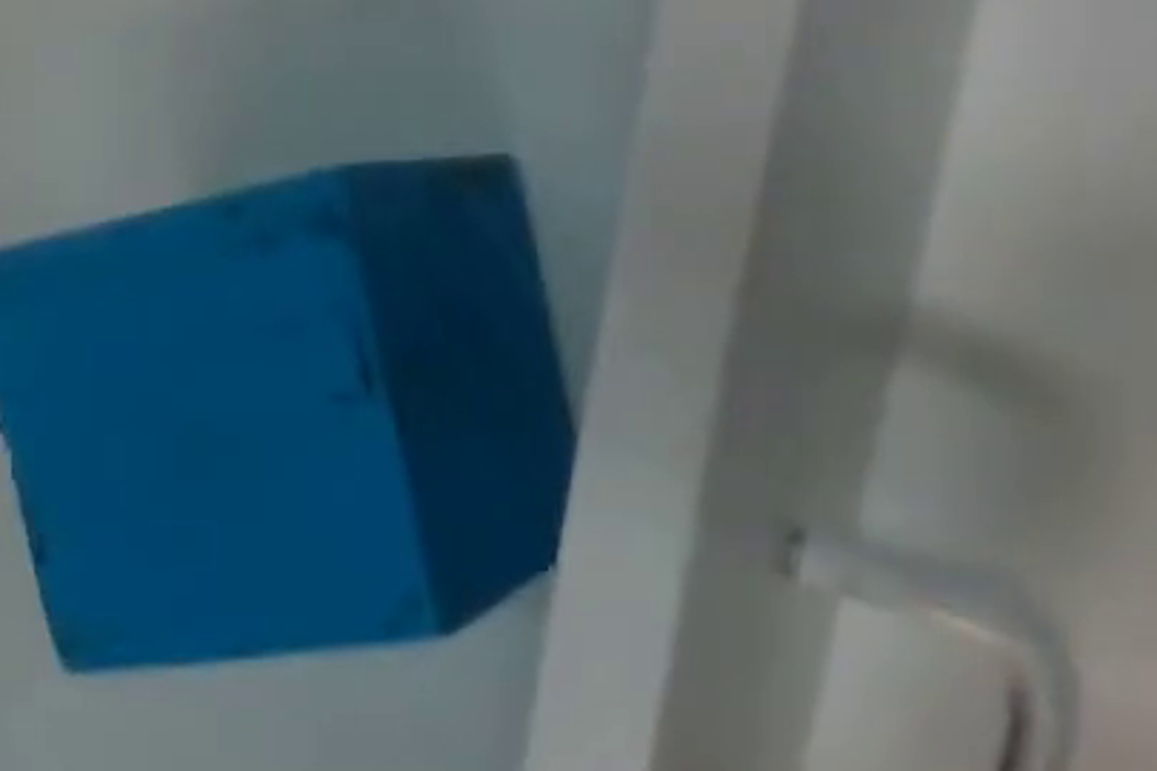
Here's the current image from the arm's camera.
Q: Which way should a virtual pan shift the view, left or right, so that the block at column 332, row 344 drifts toward the centre?
A: Left.
Q: Which side of the block at column 332, row 344 is the bent white bar handle not on, left or right?
A: Left.
